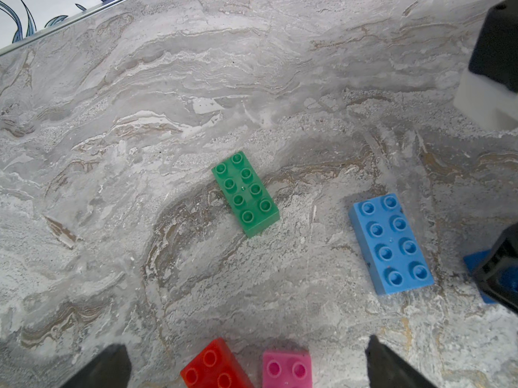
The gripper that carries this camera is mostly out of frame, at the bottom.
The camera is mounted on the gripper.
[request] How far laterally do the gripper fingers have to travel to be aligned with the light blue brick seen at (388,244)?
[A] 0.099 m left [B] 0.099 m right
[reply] [B]
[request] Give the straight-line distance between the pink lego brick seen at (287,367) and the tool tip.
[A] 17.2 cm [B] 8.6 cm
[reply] [B]
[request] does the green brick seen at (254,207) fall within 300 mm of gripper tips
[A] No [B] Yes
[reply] [B]
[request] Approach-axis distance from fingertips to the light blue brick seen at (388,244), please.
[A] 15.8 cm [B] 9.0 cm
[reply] [B]
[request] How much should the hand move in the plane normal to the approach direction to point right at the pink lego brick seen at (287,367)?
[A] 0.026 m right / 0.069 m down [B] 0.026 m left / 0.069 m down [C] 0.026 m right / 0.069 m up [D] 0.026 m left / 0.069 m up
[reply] [A]
